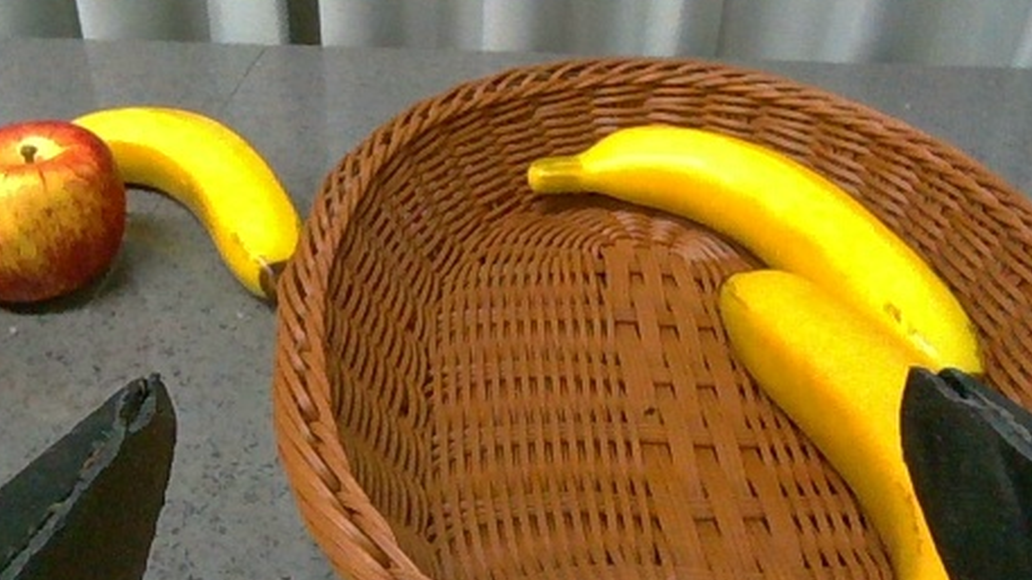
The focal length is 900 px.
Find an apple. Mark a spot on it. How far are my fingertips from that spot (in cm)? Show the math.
Where the fingertips would meet: pixel (508, 395), depth ≈ 10.0 cm
Apple: pixel (32, 192), depth ≈ 34.4 cm
Ahead = object depth − fingertip depth = 34.4 − 10.0 = 24.4 cm
Right of the fingertips ≈ -16.4 cm
Down from the fingertips ≈ -2.3 cm
Distance = √(ahead² + right² + down²) = √(24.4² + (-16.4)² + (-2.3)²) = 29.5 cm
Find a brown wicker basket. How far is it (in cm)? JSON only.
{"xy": [563, 499], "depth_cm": 27.4}
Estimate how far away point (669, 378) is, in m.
0.32
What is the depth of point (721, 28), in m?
0.66
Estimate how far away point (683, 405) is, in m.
0.31
